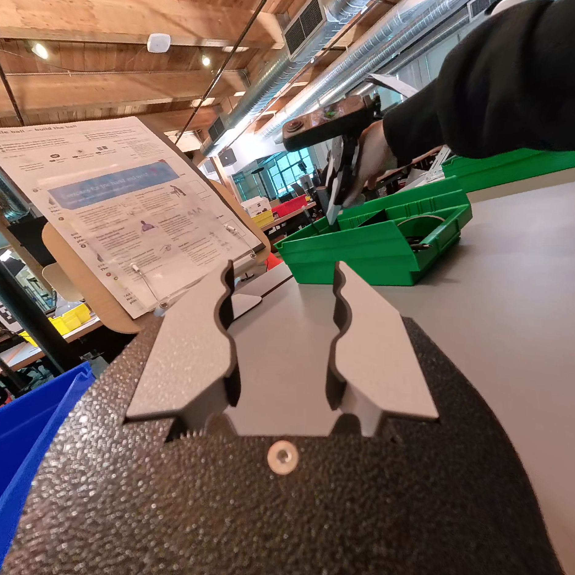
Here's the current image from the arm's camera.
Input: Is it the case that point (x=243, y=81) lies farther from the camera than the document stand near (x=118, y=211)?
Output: yep
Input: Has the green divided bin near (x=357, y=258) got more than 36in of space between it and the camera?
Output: nope
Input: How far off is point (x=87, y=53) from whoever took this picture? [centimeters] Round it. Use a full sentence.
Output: Along the camera's viewing axis, point (x=87, y=53) is 309cm out.
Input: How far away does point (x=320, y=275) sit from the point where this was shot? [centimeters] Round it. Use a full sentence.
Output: In camera coordinates, point (x=320, y=275) has a depth of 48cm.
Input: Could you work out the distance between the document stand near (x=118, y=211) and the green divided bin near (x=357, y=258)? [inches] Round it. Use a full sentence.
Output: As the crow flies, the document stand near (x=118, y=211) to the green divided bin near (x=357, y=258) is 17in.
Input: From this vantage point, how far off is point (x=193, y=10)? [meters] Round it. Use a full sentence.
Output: From where the picture was taken, point (x=193, y=10) is about 3.06m away.
